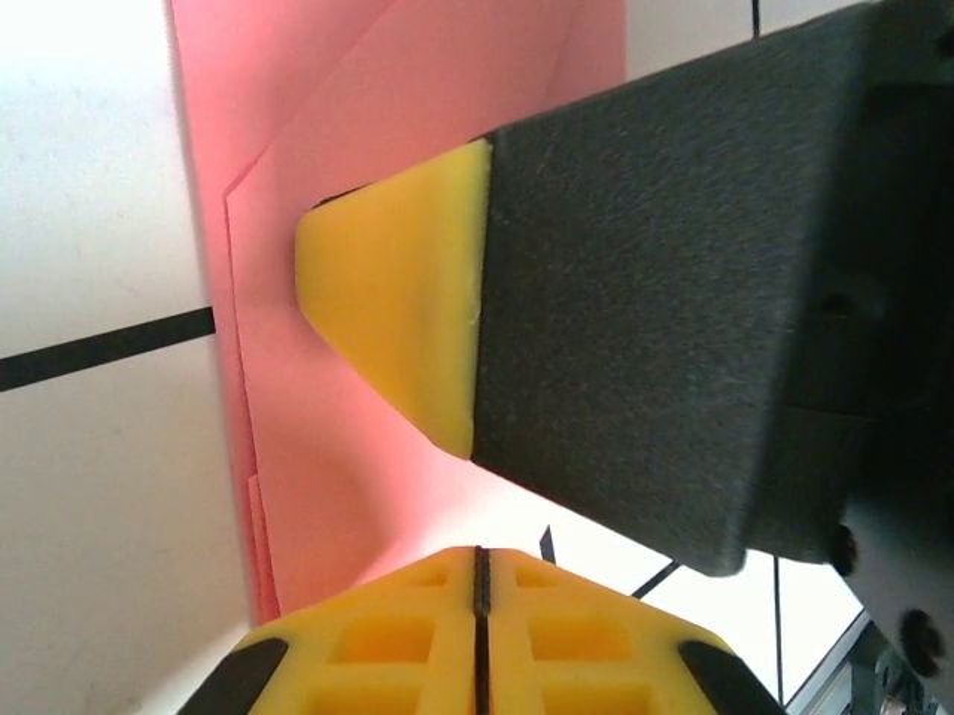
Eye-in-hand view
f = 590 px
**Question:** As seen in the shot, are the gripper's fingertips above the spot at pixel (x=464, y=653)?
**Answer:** yes

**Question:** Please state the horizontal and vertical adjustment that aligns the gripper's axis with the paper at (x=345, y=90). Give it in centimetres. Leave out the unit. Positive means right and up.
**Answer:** -2.2, 6.9

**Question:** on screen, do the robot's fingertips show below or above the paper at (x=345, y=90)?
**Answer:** below

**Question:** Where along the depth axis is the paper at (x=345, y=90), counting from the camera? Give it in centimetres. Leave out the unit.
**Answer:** 9.4

